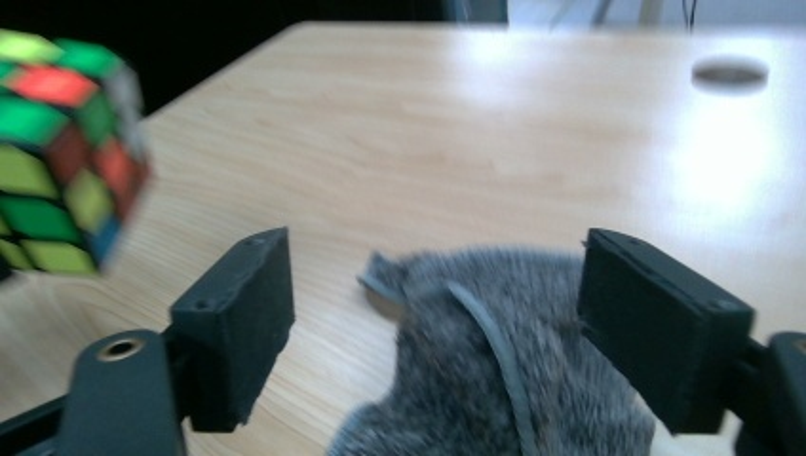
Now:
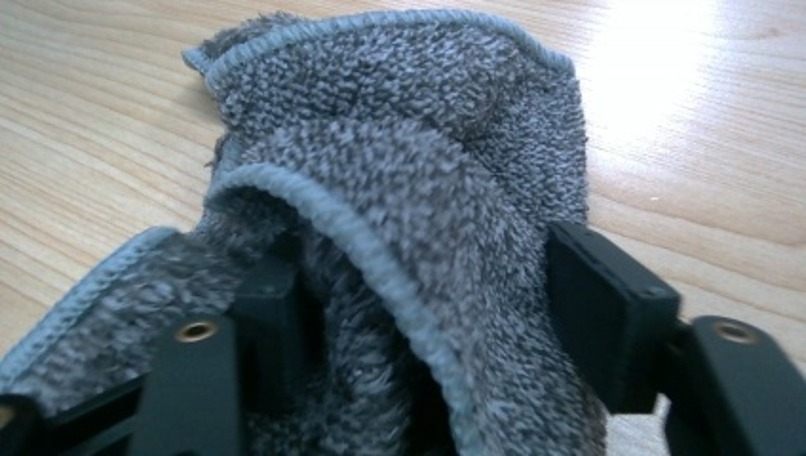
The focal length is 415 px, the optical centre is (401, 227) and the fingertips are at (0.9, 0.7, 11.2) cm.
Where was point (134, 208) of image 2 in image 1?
[340, 367]
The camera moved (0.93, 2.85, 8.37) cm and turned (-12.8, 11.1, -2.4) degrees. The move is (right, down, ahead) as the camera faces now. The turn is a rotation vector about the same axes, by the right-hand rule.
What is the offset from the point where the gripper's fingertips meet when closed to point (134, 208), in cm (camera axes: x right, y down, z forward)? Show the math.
In image 1: (340, 367)
Lens distortion: small
Corrected for the turn = (340, 367) rotated by (12.8, -11.1, 2.4) degrees = (255, 269)
Disparity in x = 255 - 134 = 121 px
Pixels from centre = 255 - 401 = -146 px
Depth = (focal length * move right - pixels from centre * move ahead) / disparity = (415 * 0.93 - (-146) * 8.37) / 121 = (385.95 - (-1222.02)) / 121 = 1607.97 / 121 = 13.3 cm
Right of the camera = (x - centre x) * depth / focal length = (134 - 401) * 13.3 / 415 = -8.6 cm
Down from the camera = (y - centre y) * depth / focal length = (208 - 227) * 13.3 / 415 = -0.6 cm
From the fingertips = (right, down, depth) - fingertips = (-8.6, -0.6, 13.3) - (0.9, 0.7, 11.2) = (-9.5, -1.3, 2.1) cm
Between the fingers? no
